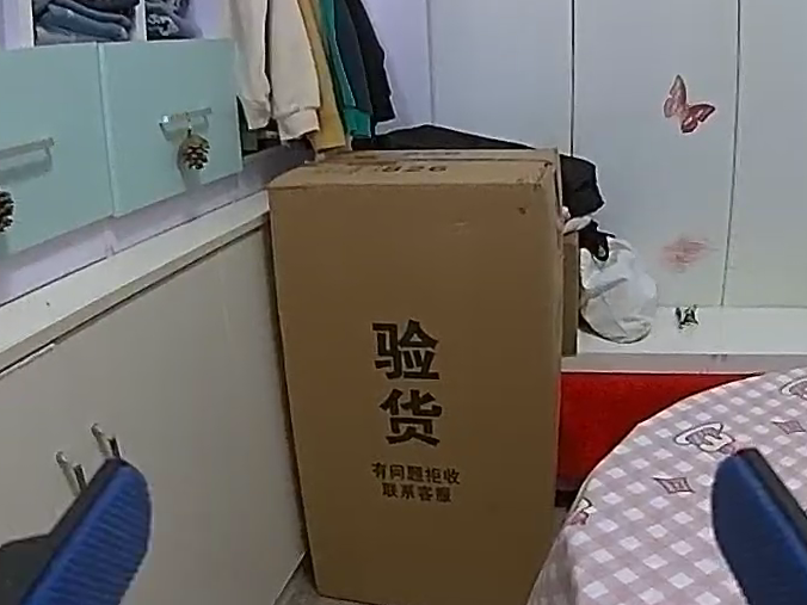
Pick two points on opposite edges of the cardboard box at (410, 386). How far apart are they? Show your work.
Actual size ≈ 44.8 cm
Endpoints: (288, 389), (558, 384)
Size in pixels = √((558 - 288)² + (389 - 384)²) = 270 px
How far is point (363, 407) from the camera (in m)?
1.196
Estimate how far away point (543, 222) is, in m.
1.048
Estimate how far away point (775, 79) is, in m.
1.552
